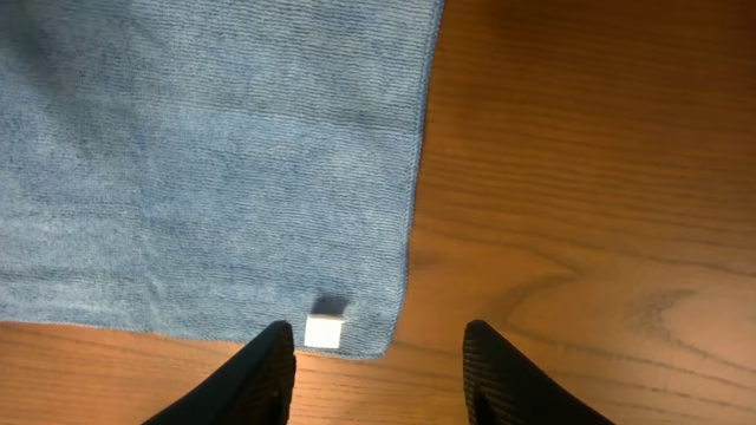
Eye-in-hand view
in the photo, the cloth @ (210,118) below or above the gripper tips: above
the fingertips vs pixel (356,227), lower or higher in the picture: lower
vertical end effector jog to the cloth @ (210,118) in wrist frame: 33 millimetres up
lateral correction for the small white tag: left
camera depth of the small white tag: 234 millimetres
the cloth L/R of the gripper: left
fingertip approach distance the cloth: 126 millimetres
